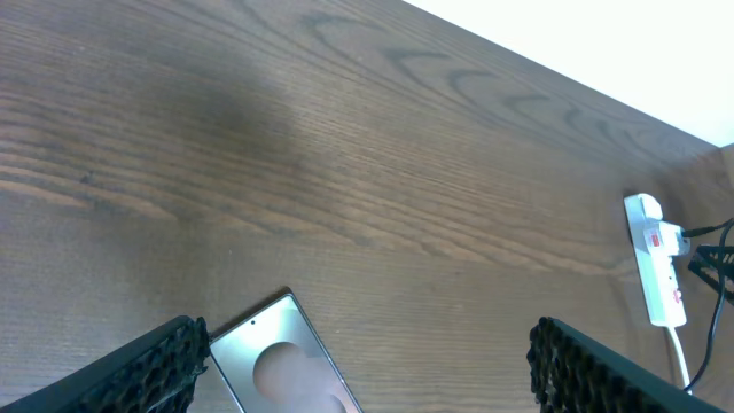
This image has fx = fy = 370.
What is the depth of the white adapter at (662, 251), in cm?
55.8
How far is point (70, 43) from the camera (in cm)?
30.5
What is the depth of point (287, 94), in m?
0.38
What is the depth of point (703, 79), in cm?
65.7
